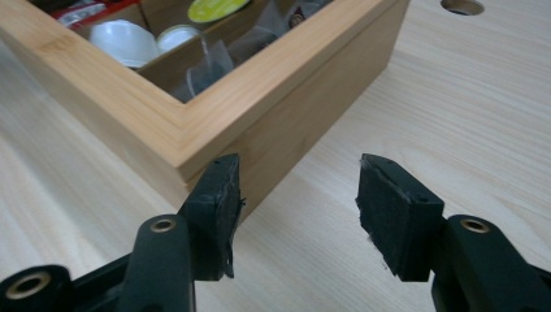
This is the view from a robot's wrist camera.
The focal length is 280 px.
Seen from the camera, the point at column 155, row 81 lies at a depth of 166mm.
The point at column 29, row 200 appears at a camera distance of 195mm.
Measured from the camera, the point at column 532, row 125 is 227mm away.
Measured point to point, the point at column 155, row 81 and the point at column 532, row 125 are 286mm apart.
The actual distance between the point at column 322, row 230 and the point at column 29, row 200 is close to 202mm.
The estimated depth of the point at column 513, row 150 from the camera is 212mm.
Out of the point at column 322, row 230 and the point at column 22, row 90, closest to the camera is the point at column 322, row 230.
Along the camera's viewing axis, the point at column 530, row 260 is 164mm out.
